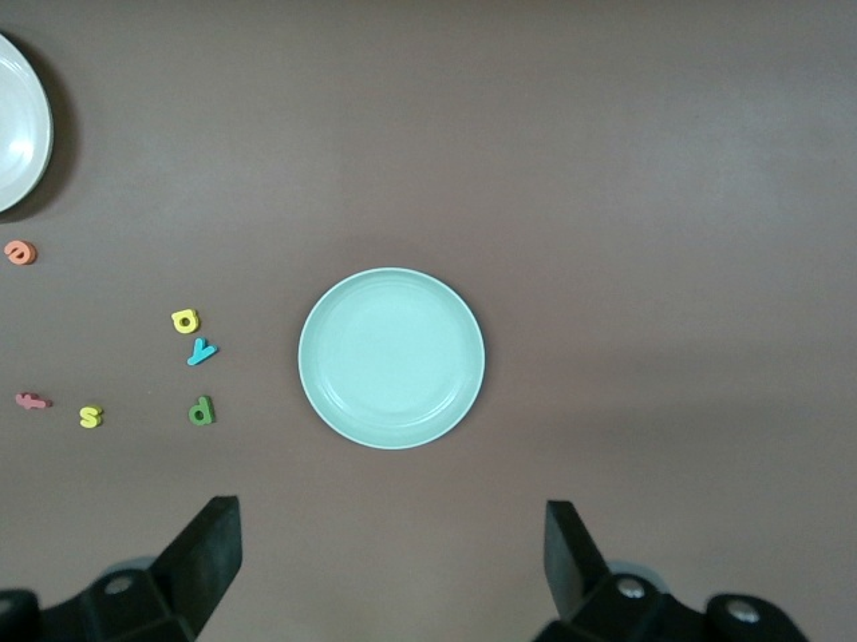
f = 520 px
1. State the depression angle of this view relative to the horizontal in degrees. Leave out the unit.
82
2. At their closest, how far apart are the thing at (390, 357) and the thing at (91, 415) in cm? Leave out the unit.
24
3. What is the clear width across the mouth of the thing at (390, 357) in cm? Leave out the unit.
19
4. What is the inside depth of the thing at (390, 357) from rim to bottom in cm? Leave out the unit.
2
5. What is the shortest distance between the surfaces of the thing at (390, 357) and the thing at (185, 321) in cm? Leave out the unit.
12
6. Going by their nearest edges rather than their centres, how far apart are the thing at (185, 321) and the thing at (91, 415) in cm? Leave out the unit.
13
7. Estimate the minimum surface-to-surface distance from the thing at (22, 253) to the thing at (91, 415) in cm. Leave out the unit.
17
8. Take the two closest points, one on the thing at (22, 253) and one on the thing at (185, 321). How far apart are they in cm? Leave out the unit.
16
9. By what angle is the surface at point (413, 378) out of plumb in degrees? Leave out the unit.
89
